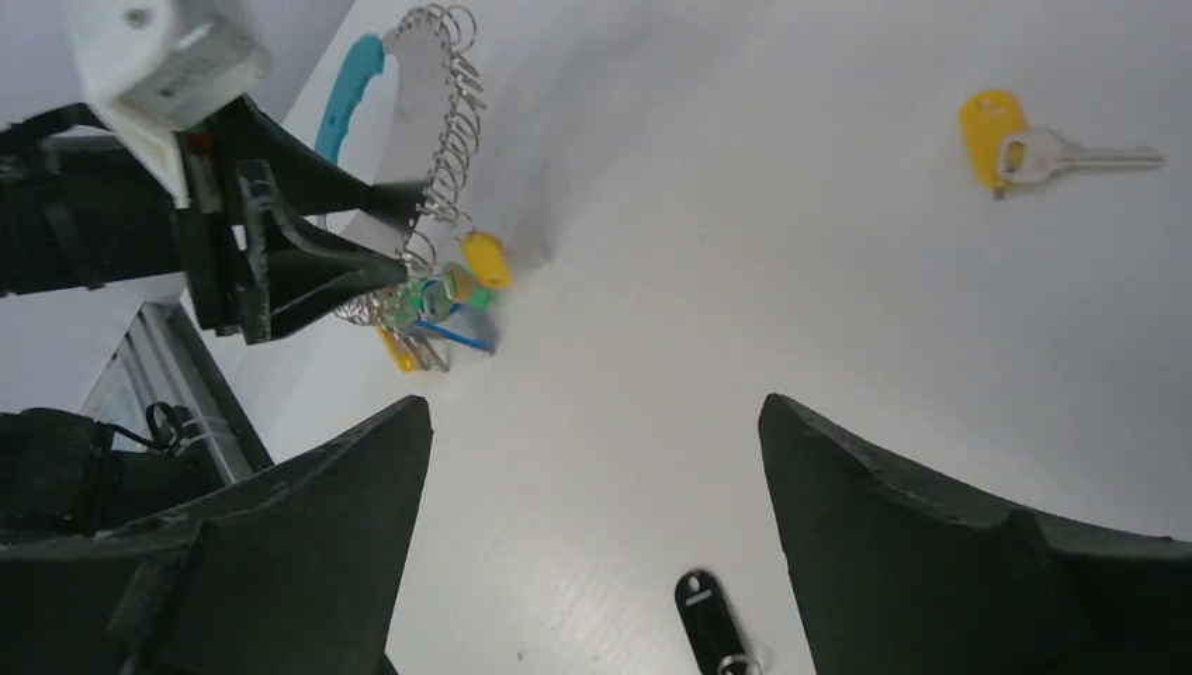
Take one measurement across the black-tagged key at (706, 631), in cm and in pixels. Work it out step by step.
True size ≈ 2.3 cm
Endpoints: (688, 640), (735, 617)
Size in pixels = √((735 - 688)² + (640 - 617)²) = 52 px
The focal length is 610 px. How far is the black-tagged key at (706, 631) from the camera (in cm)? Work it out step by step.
Distance = focal length · true size / size in pixels = 610 · 2.3 / 52 = 27.0 cm
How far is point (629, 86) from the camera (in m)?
0.385
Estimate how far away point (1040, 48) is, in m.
0.258
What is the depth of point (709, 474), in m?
0.282
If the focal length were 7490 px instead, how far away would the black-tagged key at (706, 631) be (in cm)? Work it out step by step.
Distance = focal length · true size / size in pixels = 7490 · 2.3 / 52 = 331.3 cm
